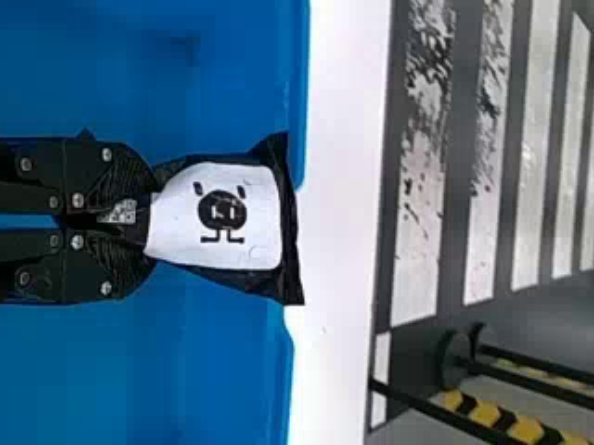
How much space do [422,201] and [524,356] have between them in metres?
1.126

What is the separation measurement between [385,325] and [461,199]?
0.870 metres

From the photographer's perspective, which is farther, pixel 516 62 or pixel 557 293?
pixel 557 293

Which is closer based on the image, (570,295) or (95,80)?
(95,80)

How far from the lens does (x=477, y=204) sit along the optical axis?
7.696 feet

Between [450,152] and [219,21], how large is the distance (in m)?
2.026

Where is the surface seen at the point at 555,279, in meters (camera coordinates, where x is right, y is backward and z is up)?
(2.238, -3.533, -0.491)

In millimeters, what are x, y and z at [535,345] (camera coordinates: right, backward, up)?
(1918, -3283, -996)

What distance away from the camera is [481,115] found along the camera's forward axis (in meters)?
2.299

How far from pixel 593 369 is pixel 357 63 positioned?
5.842 metres

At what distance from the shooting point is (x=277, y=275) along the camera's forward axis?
200 millimetres

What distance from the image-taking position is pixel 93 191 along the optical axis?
0.472 ft

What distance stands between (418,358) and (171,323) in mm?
1979

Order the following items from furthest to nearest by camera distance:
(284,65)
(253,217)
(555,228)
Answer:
(555,228), (284,65), (253,217)

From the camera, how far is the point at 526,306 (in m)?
3.060

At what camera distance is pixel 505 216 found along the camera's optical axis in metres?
2.650

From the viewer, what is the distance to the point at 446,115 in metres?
2.023

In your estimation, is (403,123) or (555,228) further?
(555,228)

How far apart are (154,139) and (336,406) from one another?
0.944ft

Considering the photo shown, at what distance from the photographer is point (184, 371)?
256 mm

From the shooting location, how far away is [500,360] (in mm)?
2569

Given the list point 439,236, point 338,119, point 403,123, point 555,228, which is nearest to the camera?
point 338,119

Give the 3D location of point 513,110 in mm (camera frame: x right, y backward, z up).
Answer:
(1390, -2618, 725)
